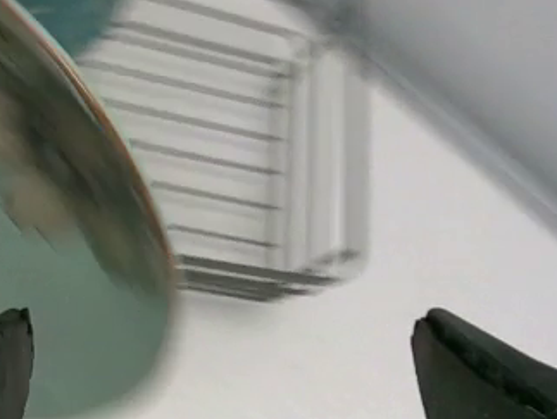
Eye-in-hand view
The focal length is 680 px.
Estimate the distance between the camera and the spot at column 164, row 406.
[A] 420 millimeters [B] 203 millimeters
[A]
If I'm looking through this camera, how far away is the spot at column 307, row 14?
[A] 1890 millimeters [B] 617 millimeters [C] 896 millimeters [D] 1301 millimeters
[B]
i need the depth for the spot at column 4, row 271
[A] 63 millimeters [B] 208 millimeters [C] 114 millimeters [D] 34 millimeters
[B]
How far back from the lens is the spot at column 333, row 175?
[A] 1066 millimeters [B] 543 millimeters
[B]
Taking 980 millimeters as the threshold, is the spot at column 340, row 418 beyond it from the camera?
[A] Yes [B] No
[B]
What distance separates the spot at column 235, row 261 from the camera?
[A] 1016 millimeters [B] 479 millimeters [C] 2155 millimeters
[B]
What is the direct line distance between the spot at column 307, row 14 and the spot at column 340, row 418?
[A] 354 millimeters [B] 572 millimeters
[A]
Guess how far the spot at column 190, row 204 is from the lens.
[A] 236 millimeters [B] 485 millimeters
[B]
